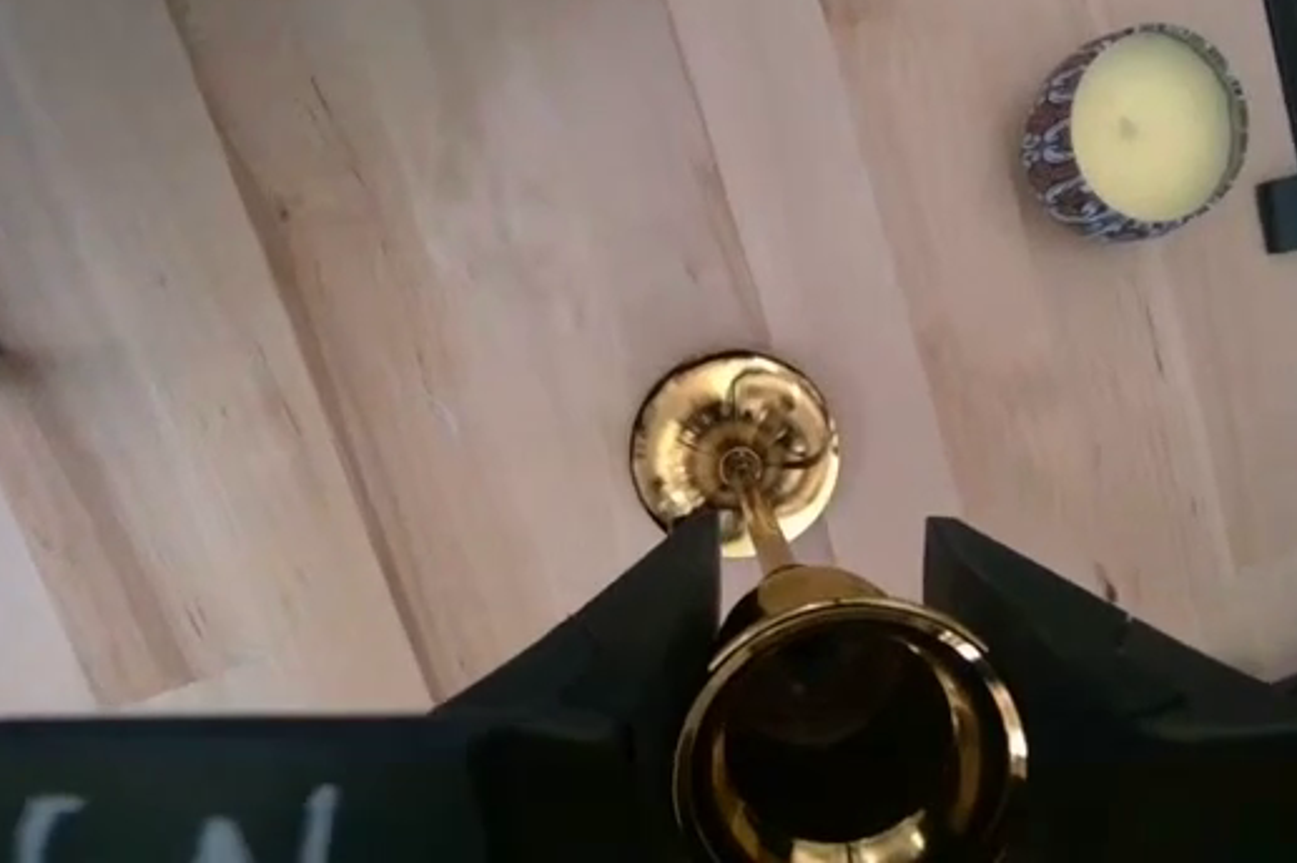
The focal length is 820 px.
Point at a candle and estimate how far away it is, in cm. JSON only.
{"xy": [1135, 126], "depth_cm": 24.3}
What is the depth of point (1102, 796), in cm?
6.3
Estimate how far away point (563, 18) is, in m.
0.247
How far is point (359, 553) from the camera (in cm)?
25.3
